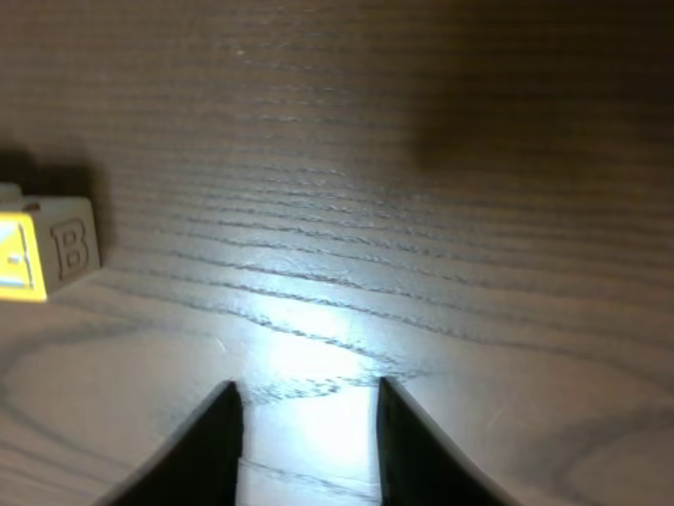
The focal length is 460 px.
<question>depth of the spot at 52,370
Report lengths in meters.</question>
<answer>0.188</answer>
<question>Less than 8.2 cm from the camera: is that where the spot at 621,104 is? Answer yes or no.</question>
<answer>no</answer>
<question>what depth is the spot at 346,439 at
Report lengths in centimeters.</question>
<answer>17.6</answer>
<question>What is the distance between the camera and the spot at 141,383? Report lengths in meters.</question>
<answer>0.183</answer>
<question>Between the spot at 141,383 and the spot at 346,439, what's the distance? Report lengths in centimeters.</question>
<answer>8.7</answer>
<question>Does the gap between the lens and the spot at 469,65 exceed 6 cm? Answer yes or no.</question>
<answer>yes</answer>
